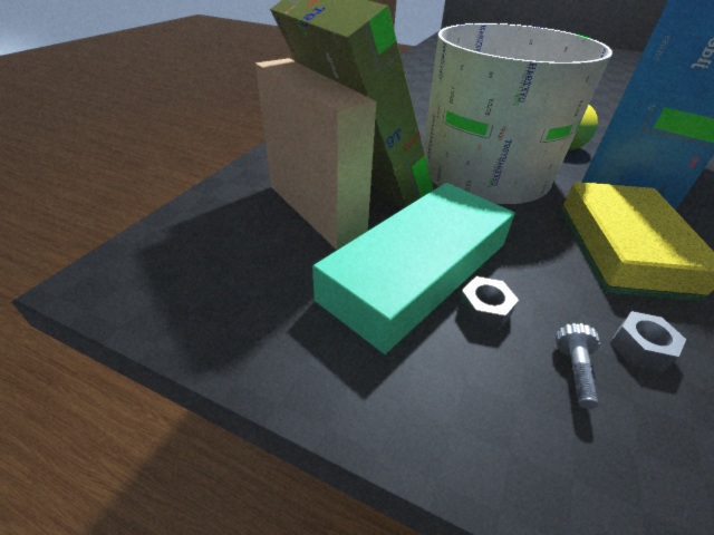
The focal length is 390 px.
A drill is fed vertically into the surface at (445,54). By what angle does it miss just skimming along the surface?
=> approximately 1°
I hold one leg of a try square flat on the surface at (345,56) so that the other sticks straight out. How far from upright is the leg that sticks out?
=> approximately 64°
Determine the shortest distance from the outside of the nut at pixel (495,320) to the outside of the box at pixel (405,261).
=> approximately 1 cm
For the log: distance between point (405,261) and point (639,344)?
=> approximately 15 cm
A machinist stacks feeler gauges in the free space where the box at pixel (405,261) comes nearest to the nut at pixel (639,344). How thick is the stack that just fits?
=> approximately 10 cm
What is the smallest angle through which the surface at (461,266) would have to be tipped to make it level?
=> approximately 89°
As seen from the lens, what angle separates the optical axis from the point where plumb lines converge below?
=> approximately 48°
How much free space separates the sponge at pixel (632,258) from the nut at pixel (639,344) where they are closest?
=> approximately 3 cm
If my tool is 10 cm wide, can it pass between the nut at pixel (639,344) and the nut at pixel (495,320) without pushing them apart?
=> no
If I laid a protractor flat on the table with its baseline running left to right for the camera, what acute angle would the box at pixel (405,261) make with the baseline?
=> approximately 47°
